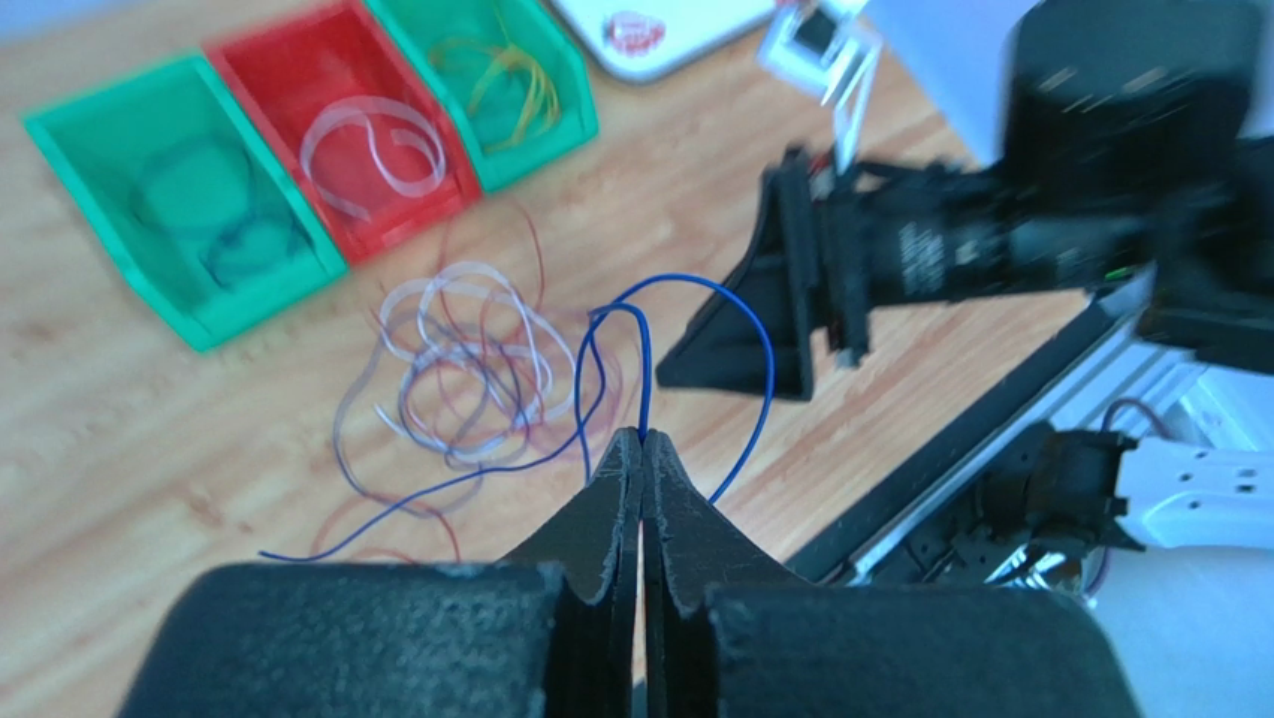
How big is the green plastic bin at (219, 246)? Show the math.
Physical size ≈ 18.5 cm
Edges: (114, 86), (265, 317)
Size in the image = √((265 − 114)² + (317 − 86)²) = 276 px
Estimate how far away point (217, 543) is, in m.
0.455
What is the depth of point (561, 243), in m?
0.567
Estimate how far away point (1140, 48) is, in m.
0.187
